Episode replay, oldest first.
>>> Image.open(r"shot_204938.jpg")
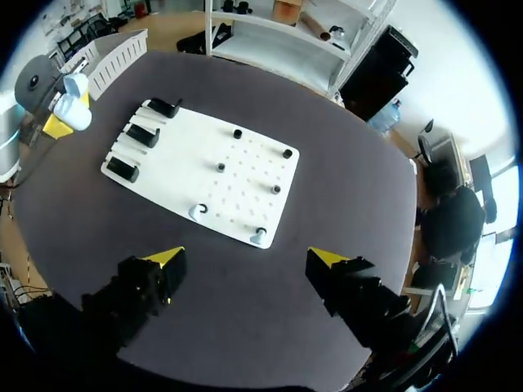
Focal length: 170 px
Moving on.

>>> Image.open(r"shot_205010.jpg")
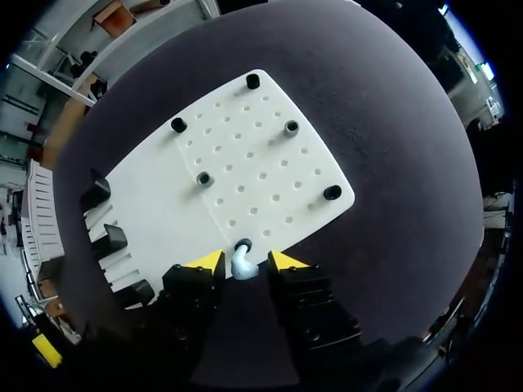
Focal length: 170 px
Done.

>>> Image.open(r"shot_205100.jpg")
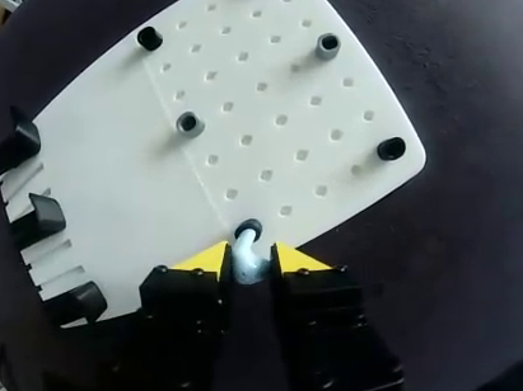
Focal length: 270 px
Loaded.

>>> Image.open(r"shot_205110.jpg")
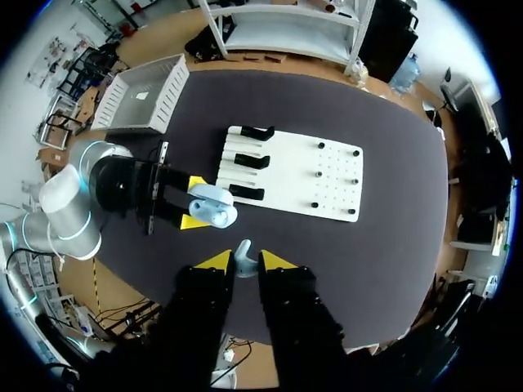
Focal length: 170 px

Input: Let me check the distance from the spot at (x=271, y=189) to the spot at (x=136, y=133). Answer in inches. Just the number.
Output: 16.6
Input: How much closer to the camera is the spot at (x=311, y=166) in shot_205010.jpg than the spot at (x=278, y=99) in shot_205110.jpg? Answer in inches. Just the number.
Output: 8.9
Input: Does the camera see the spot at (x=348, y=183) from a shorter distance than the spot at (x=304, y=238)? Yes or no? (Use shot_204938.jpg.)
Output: no
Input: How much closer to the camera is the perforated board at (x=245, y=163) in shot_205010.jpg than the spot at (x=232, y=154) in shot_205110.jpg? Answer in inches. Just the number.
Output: 8.3
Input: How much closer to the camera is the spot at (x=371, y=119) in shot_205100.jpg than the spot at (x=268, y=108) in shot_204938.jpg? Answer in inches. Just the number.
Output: 6.5
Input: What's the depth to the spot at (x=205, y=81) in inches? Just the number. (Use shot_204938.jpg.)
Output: 11.4
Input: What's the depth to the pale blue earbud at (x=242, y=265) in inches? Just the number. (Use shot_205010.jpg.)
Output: 3.8
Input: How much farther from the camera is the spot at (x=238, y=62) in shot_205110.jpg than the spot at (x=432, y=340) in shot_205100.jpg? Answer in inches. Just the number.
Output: 43.7
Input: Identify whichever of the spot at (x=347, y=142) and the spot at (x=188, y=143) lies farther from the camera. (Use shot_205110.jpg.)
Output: spot at (x=188, y=143)
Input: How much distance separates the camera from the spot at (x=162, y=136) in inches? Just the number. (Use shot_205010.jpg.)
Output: 5.9
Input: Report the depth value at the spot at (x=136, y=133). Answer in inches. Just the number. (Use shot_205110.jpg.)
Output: 16.2
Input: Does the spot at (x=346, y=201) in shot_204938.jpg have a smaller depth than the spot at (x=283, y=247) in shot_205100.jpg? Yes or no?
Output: no
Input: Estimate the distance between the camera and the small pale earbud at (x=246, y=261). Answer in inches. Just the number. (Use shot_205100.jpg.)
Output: 4.0
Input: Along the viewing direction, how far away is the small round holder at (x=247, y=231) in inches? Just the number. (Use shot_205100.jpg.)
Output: 4.9
